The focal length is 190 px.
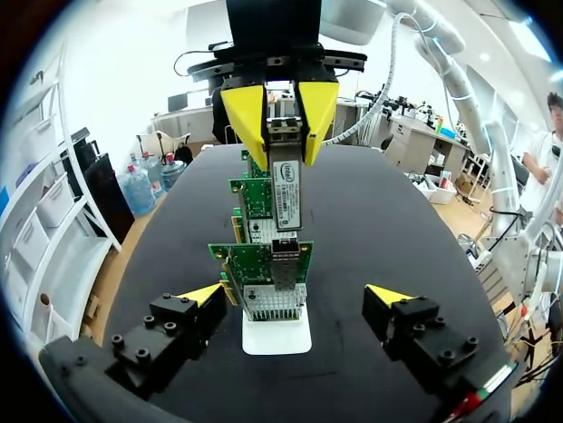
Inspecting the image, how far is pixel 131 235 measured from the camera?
50.80 inches

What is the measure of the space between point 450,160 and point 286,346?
2.610 m

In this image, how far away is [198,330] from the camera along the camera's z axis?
68 millimetres

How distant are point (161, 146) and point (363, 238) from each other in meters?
2.050

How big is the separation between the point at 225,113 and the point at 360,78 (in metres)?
2.102

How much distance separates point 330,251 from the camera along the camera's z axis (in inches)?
11.56

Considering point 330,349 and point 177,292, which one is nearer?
point 330,349

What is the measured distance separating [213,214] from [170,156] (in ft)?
4.620

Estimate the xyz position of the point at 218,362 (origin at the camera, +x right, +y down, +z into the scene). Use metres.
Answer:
(-0.076, 0.172, 0.160)

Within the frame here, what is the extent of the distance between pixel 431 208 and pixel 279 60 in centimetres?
49.2

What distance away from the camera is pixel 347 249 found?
29.7 cm

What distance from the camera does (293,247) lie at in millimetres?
105

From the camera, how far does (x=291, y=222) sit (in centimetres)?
11.9

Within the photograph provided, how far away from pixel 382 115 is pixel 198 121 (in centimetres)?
278.2

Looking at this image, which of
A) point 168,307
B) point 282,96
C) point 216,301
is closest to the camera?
point 168,307

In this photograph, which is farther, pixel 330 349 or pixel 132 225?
pixel 132 225

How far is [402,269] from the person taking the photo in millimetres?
258

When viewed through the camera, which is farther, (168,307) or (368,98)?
(368,98)

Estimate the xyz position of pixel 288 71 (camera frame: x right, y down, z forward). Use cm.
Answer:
(0.4, -11.7, 12.8)

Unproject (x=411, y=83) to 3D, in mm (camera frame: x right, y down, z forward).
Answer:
(2010, -2074, 1997)

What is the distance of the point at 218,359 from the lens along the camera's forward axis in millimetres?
163

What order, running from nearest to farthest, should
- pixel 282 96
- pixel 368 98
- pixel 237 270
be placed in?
pixel 237 270, pixel 368 98, pixel 282 96

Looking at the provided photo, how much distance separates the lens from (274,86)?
2376 mm
